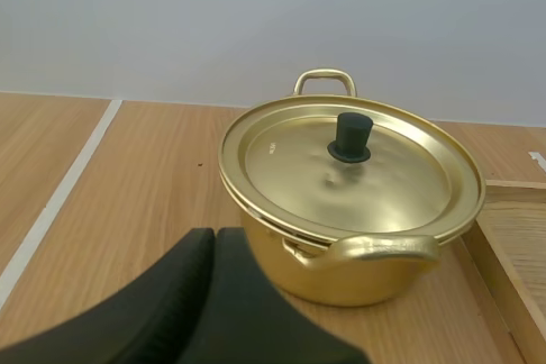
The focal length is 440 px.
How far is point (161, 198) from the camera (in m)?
0.355
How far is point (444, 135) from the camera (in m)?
0.319
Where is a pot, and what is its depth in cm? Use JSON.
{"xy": [349, 188], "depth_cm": 26.1}
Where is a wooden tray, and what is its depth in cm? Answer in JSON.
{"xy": [543, 243], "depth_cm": 32.8}
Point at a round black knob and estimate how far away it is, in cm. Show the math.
Location: (349, 148)
Endpoints: (348, 162), (352, 113)
Size in the image = √((352 - 348)² + (162 - 113)²) = 49 px
Physical size ≈ 3.2 cm
Depth = focal length · physical size / size in the image = 440 · 3.2 / 49 = 28.7 cm
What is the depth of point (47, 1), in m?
0.433
